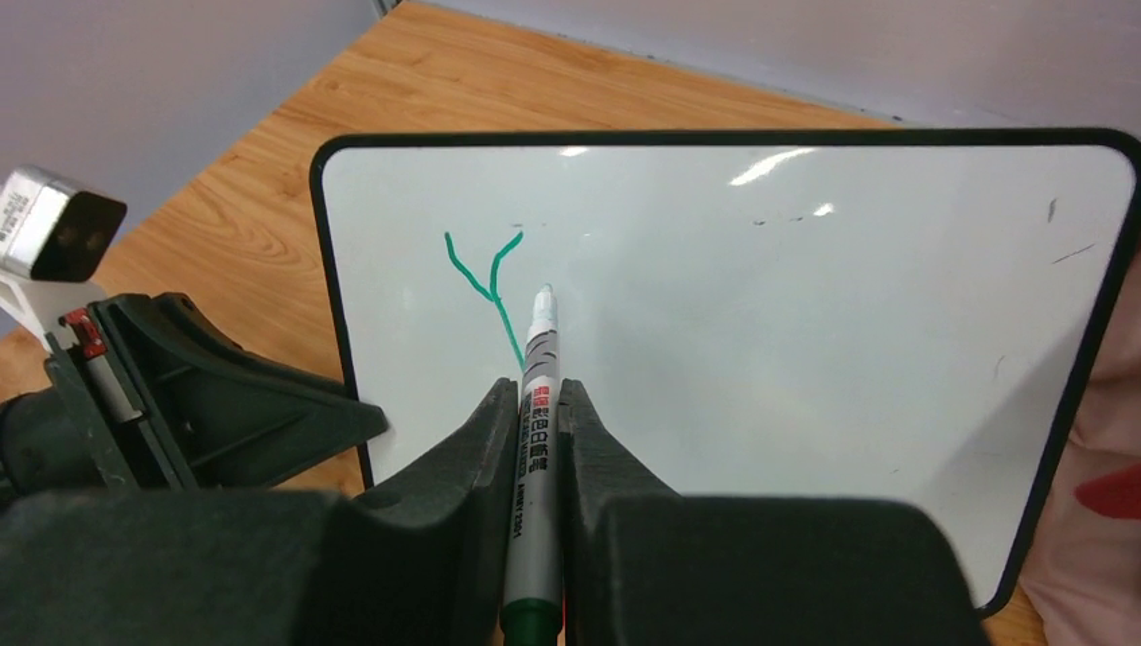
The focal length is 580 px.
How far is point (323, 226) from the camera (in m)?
0.246
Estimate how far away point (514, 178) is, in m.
0.212
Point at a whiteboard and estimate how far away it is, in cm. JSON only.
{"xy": [881, 290], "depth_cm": 20.5}
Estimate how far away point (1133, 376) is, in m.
0.228
